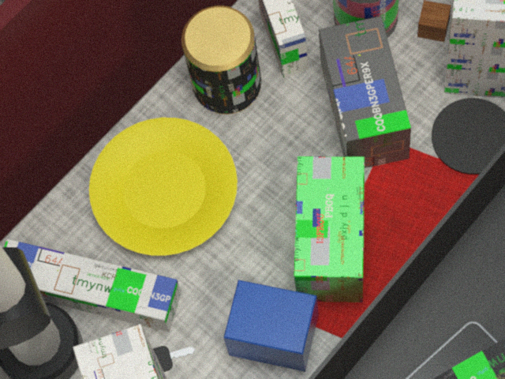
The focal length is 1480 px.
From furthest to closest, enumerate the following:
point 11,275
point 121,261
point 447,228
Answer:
point 121,261 → point 447,228 → point 11,275

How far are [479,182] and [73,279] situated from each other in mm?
410

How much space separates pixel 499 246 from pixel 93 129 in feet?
1.748

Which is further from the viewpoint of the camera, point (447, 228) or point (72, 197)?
point (72, 197)

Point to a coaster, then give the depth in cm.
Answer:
(469, 134), 153.5 cm

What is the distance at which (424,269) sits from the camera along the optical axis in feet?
4.731

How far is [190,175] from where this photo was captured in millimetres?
1541

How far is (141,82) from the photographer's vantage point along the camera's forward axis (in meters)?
1.783

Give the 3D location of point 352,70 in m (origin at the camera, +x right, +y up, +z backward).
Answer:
(0.101, 0.120, -1.490)

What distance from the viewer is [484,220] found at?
4.921 feet

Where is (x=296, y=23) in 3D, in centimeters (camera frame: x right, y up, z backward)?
(4.5, 17.1, -151.9)

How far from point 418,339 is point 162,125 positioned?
0.350 metres

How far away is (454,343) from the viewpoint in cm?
144.5

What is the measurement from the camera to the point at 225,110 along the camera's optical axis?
61.22 inches

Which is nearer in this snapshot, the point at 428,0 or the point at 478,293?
the point at 478,293

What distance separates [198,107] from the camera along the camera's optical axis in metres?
1.575

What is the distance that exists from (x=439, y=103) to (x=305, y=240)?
0.241 meters

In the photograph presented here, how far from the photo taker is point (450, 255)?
1489mm
